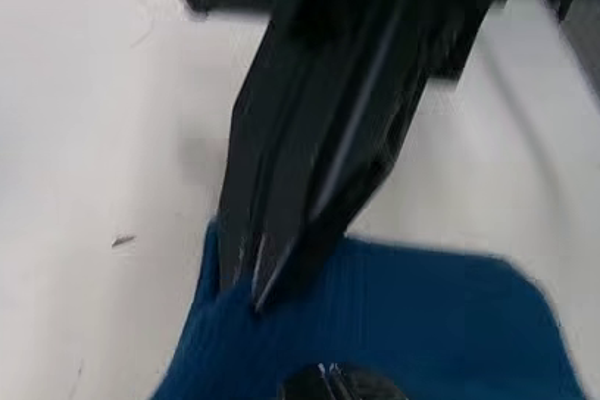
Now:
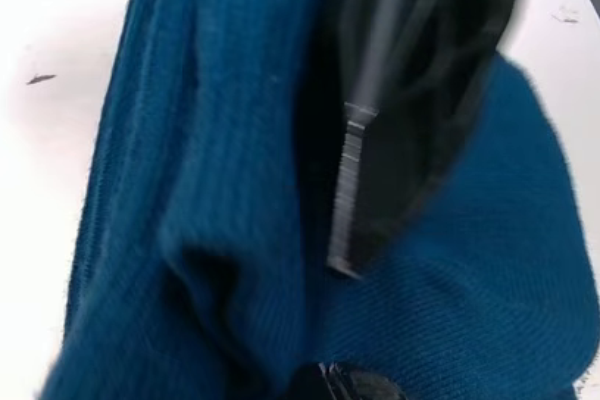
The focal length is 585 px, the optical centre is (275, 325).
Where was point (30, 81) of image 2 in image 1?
[114, 243]
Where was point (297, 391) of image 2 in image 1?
on the gripper
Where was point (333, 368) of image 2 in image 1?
on the gripper
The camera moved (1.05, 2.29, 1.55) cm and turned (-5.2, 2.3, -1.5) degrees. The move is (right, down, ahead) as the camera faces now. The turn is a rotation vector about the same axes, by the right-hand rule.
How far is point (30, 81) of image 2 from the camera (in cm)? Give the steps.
Same point in image 1: (114, 243)
Lens distortion: small
With the camera's turn undone = (114, 243) rotated by (5.2, -2.3, 1.5) degrees = (88, 182)
Disparity in y = 182 - 81 = 101 px
Pixels from centre = 182 - 325 = -143 px
Depth = (focal length × move down - pixels from centre × move ahead) / disparity = (585 × 2.29 - (-143) × 1.55) / 101 = (1339.65 - (-221.65)) / 101 = 1561.3 / 101 = 15.5 cm
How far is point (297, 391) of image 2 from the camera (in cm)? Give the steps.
Same point in image 1: it moves with the camera, so can't triangulate
Depth ≈ 7.7 cm
